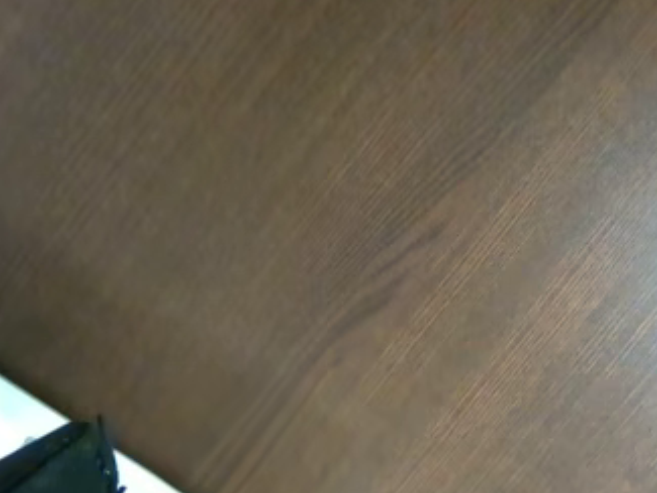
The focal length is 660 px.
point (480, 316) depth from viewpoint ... 37.4cm
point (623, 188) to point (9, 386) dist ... 35.6cm
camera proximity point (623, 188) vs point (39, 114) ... Point (623, 188)
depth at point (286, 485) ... 40.0cm
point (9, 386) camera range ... 38.1cm
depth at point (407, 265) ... 38.0cm
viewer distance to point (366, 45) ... 37.7cm
